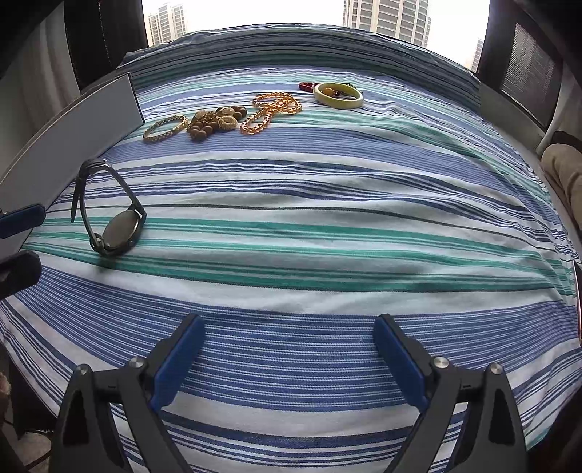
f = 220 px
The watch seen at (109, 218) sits 15.2 centimeters from the camera.
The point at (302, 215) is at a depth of 14.8 centimeters.
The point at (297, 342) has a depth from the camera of 10.4 centimeters.
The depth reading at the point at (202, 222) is 14.5 centimeters.
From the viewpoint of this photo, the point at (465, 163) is 19.9 centimeters away.
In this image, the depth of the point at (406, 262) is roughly 12.7 centimeters.
